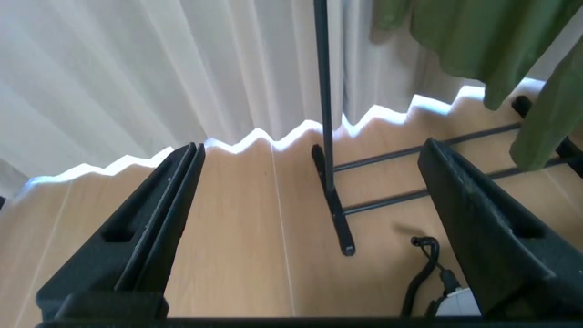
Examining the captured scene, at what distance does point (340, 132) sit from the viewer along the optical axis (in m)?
1.108

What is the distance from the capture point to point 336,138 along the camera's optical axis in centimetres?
110.5

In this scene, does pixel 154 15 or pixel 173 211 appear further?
pixel 154 15

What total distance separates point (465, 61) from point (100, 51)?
0.871 metres

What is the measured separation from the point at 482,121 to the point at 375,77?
1.405 feet

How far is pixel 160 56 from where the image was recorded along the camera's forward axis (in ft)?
2.738

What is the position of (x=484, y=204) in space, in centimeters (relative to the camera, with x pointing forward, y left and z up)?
(11.5, -7.8, -1.7)

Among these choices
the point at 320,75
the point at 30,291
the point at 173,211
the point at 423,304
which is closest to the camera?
the point at 173,211

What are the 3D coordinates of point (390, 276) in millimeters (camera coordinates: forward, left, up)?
(800, -282, -317)

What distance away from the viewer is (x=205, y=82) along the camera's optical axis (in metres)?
0.879

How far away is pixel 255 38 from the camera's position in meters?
0.794

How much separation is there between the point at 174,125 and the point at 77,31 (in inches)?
14.50

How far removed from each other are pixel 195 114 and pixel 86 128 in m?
0.357

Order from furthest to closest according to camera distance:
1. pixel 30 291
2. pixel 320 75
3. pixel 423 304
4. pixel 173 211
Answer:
pixel 30 291 > pixel 423 304 > pixel 320 75 > pixel 173 211

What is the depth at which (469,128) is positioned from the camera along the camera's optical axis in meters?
1.038

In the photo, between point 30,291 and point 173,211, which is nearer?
point 173,211

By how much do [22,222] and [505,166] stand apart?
5.637 ft

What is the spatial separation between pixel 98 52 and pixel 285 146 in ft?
2.092

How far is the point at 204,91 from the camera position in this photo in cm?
91.6

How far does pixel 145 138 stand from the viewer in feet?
3.433

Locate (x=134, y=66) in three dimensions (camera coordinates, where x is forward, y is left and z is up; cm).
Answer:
(81.6, 42.0, 26.1)

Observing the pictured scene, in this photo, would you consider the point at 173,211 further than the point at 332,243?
No

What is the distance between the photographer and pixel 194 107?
0.997 meters
